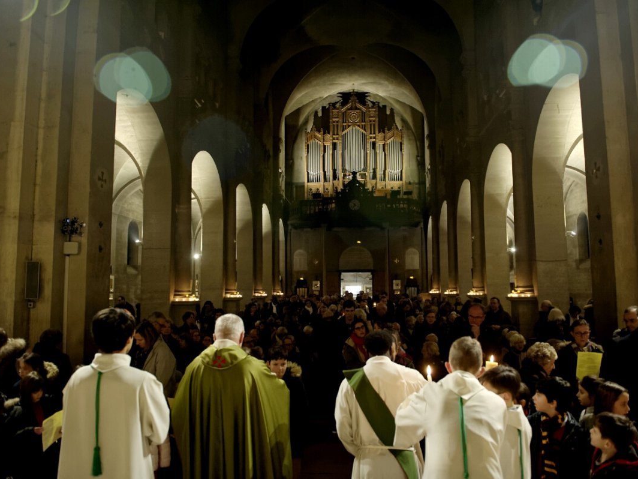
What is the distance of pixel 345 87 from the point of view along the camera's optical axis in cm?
2813

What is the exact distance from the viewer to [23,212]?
707 centimetres

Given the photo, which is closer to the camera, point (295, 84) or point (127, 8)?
point (127, 8)

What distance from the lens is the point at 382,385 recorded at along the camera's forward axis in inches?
132

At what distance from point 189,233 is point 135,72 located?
4.08m

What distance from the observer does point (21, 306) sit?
22.8 feet

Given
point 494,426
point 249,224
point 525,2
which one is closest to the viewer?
point 494,426

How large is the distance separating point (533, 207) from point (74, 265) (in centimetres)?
924

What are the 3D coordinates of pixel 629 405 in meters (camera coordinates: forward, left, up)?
(4.38, -2.72, -1.45)

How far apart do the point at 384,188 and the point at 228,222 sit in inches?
686

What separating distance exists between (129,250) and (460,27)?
593 inches

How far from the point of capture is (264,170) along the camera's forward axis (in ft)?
71.0

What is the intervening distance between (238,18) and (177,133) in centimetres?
693

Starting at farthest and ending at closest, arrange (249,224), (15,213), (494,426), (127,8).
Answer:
(249,224), (127,8), (15,213), (494,426)

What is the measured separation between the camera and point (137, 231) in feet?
71.6

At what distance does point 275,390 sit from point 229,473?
645mm

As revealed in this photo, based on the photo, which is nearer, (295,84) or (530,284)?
(530,284)

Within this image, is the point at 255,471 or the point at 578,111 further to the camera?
the point at 578,111

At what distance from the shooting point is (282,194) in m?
28.4

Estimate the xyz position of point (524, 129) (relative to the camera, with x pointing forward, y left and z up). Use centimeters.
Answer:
(1157, -472, 252)

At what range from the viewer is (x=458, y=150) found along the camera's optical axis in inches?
694

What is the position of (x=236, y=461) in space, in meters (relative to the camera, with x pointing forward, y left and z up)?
(3.69, 0.59, -1.59)

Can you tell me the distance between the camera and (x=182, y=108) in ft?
40.2
